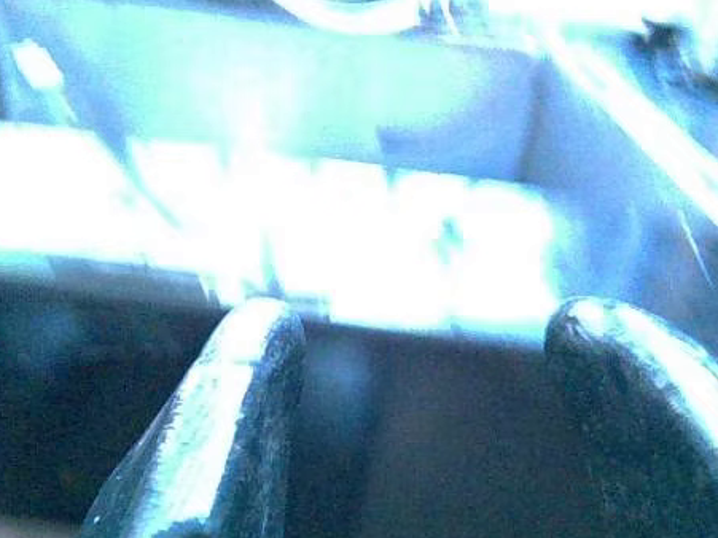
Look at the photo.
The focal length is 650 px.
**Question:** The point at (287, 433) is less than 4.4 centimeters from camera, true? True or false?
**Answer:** false

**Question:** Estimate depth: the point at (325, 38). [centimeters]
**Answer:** Looks like 54.9 centimeters.

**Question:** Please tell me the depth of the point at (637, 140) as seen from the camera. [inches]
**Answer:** I'd estimate 13.8 inches.

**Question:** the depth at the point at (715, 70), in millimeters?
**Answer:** That's 423 millimeters.

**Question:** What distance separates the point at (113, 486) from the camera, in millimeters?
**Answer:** Maybe 61 millimeters.

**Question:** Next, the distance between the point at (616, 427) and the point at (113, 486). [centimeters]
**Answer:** Just about 6.0 centimeters.

